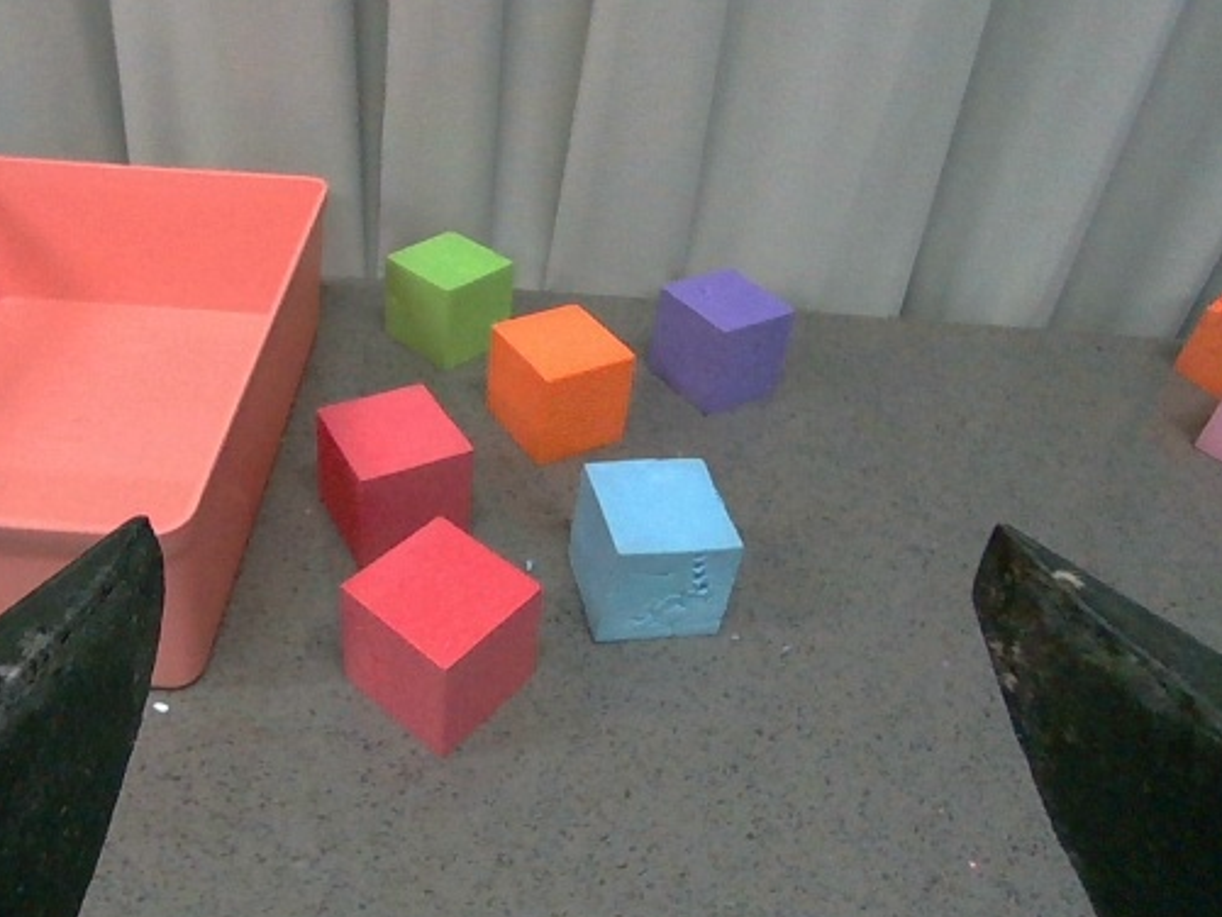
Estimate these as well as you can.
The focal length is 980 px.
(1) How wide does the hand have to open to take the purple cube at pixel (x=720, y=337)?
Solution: 8.2 centimeters
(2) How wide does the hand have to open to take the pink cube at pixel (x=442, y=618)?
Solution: 8.0 centimeters
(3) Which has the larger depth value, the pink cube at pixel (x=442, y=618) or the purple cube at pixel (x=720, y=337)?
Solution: The purple cube
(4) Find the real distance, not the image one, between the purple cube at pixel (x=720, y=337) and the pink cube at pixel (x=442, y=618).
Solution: 28.1 centimeters
